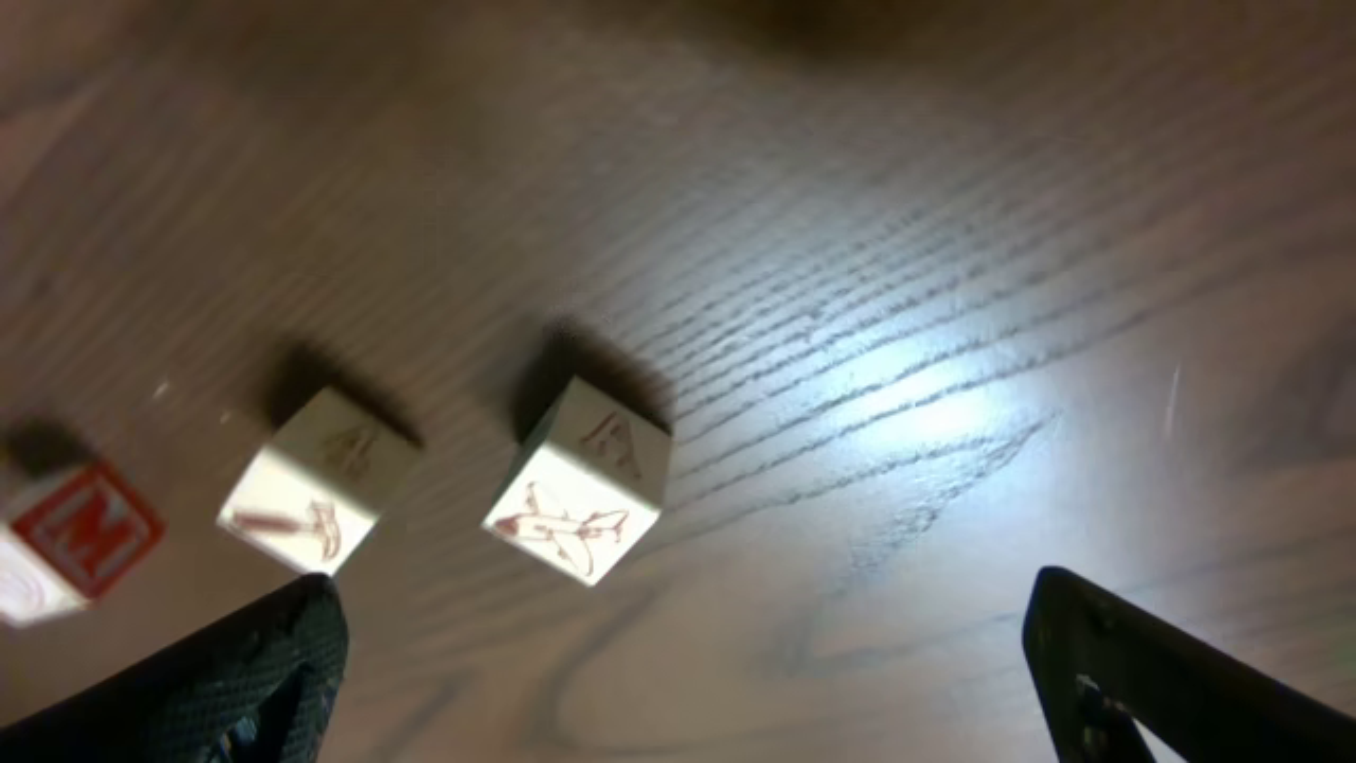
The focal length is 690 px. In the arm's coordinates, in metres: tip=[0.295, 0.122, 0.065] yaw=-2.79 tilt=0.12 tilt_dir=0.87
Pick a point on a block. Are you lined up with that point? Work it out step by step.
Block: pixel (581, 494)
Where the gripper would land: (707, 375)
Gap right in the image ≈ -0.024 m
Gap up in the image ≈ -0.014 m
Image right, in the arm's axes = (cos(yaw), sin(yaw)) = (cos(-2.79), sin(-2.79)) = (-0.939, -0.344)
Image up, in the arm's axes = (-sin(yaw), cos(yaw)) = (0.344, -0.939)
Move = gap right · image right + gap up · image up = -0.024 · (-0.939, -0.344) + (-0.014) · (0.344, -0.939) = (0.018, 0.021) m
Goal = tip + move = (0.295, 0.122) + (0.018, 0.021) = (0.313, 0.143) m
Length of the move = √(0.018² + 0.021²) = 0.028 m
Lined up (within 0.02 m)? 0.028 ≥ 0.02, so no
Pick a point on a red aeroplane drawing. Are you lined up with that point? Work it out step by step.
Red aeroplane drawing: pixel (543, 526)
Where the gripper would land: (707, 375)
Gap right in the image ≈ -0.034 m
Gap up in the image ≈ -0.025 m
Image right, in the arm's axes = (cos(yaw), sin(yaw)) = (cos(-2.79), sin(-2.79)) = (-0.939, -0.344)
Image up, in the arm's axes = (-sin(yaw), cos(yaw)) = (0.344, -0.939)
Move = gap right · image right + gap up · image up = -0.034 · (-0.939, -0.344) + (-0.025) · (0.344, -0.939) = (0.023, 0.035) m
Goal = tip + move = (0.295, 0.122) + (0.023, 0.035) = (0.318, 0.157) m
Length of the move = √(0.023² + 0.035²) = 0.042 m
Lined up (within 0.02 m)? 0.042 ≥ 0.02, so no
